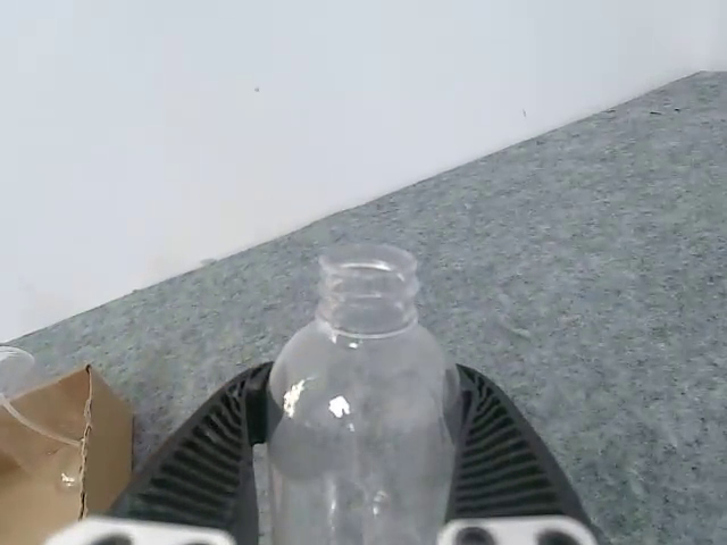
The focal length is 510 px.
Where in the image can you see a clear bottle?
(364, 375)

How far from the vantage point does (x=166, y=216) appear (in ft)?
1.434

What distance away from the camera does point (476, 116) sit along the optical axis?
47.1cm

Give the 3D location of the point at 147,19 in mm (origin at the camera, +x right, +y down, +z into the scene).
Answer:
(-159, -177, 358)

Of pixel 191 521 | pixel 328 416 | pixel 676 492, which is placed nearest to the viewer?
pixel 191 521

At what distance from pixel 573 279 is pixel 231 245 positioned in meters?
0.295

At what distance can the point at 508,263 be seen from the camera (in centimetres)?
37.2

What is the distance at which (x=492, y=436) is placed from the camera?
99 mm

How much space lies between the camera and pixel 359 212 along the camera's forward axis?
18.62 inches

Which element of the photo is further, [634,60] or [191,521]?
[634,60]

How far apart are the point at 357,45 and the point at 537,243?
0.209 m

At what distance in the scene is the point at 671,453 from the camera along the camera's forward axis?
244 millimetres

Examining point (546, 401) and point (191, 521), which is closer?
point (191, 521)

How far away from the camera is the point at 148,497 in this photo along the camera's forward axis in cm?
8.2

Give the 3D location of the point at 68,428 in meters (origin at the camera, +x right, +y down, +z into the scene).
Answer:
(-0.196, 0.099, 0.329)

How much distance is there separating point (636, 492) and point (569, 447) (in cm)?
3.4

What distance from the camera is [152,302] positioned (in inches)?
17.47

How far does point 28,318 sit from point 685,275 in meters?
0.516
